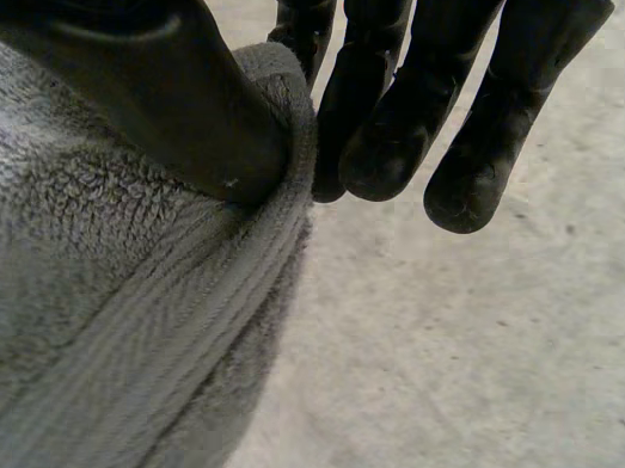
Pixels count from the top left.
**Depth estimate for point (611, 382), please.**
~0.584 m

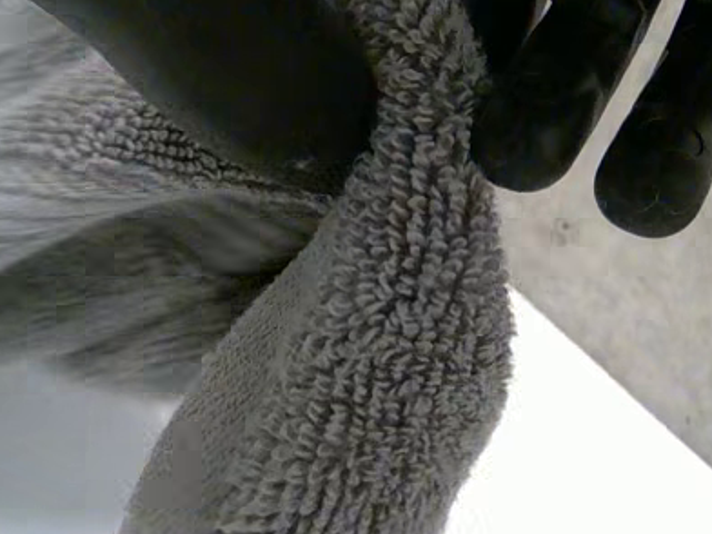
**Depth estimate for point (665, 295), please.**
~0.584 m

